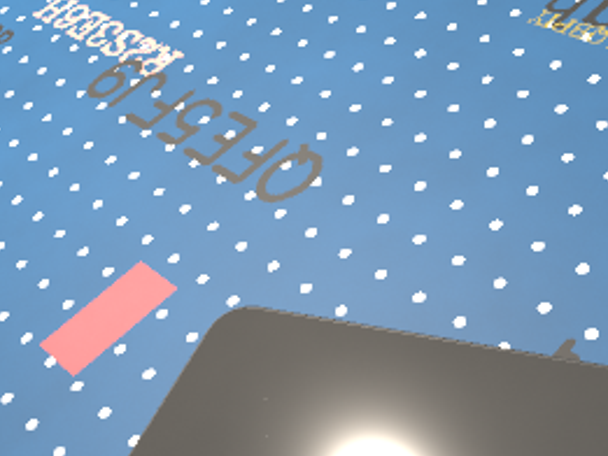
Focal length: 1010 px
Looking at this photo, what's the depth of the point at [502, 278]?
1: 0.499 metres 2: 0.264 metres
2

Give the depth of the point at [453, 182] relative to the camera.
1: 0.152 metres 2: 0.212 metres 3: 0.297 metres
3

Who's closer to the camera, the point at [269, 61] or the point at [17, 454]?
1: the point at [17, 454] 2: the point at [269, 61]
1

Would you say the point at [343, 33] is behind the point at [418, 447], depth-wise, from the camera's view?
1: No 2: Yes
2

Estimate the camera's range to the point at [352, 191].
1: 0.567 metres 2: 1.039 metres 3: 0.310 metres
3

